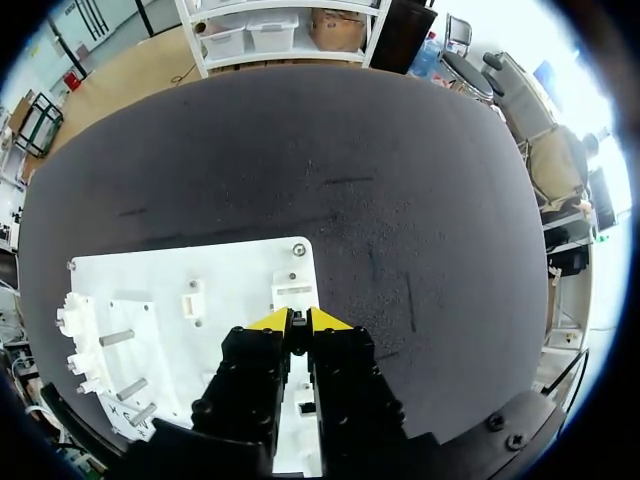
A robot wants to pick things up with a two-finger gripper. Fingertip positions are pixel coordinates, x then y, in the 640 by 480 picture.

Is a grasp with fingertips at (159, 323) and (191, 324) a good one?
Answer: No

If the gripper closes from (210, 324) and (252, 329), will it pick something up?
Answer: No

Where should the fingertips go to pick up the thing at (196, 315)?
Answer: [[177, 301], [214, 306]]

